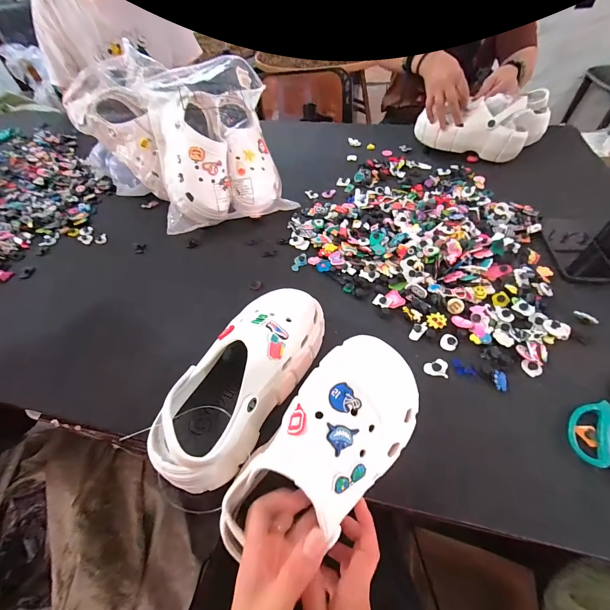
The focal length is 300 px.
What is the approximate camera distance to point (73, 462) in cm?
72.9

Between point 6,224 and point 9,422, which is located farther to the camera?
point 9,422

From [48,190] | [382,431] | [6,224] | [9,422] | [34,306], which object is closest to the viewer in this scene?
[382,431]

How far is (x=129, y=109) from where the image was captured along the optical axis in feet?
1.99

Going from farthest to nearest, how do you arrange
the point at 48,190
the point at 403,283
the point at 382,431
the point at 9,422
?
the point at 9,422, the point at 48,190, the point at 403,283, the point at 382,431

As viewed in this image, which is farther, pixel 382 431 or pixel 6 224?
pixel 6 224

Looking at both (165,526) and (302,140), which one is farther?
(302,140)

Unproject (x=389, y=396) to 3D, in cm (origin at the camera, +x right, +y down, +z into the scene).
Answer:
(7.8, 8.4, 27.5)

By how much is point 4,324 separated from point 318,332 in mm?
561

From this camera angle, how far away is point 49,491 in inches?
28.31

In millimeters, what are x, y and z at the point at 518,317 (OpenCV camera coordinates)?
(306, 18, 430)

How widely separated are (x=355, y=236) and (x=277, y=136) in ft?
1.54

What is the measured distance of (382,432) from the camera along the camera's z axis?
0.27 m

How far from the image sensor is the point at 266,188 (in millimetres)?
611

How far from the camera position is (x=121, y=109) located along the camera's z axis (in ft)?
1.94

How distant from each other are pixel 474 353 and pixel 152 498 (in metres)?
0.77

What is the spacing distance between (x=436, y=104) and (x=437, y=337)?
1.959 feet

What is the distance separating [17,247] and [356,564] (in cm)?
79.5

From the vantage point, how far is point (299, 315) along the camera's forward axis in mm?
377

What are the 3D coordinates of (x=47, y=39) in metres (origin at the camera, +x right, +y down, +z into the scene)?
(-0.809, -0.835, 0.942)

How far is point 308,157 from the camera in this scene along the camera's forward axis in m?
0.81

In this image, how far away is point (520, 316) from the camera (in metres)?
0.43

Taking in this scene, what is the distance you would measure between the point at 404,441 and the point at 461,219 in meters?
0.44
